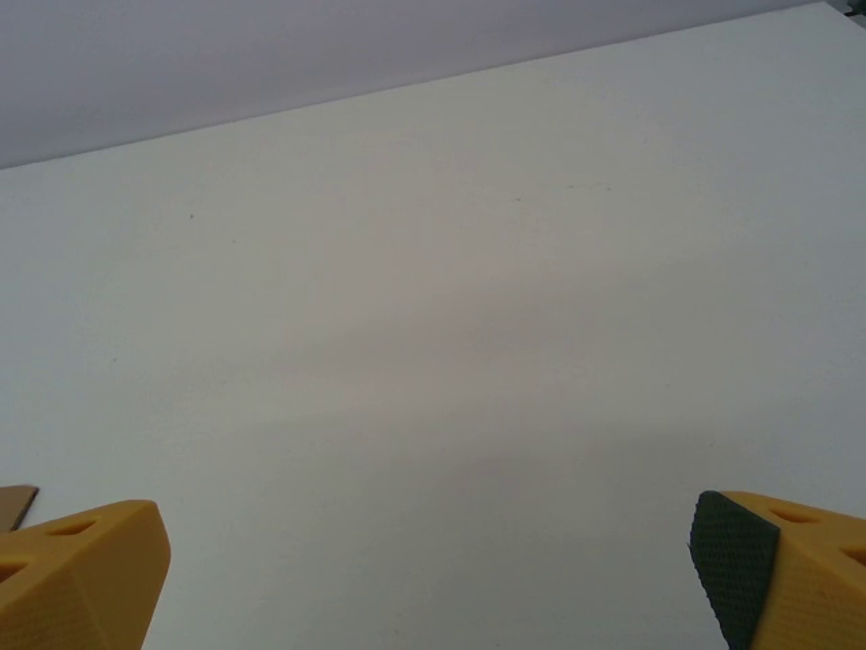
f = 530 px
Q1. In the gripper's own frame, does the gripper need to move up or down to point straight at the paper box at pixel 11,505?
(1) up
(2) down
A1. (2) down

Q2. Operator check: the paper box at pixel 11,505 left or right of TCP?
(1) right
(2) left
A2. (2) left

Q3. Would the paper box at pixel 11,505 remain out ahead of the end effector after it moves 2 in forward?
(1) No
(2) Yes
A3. (2) Yes

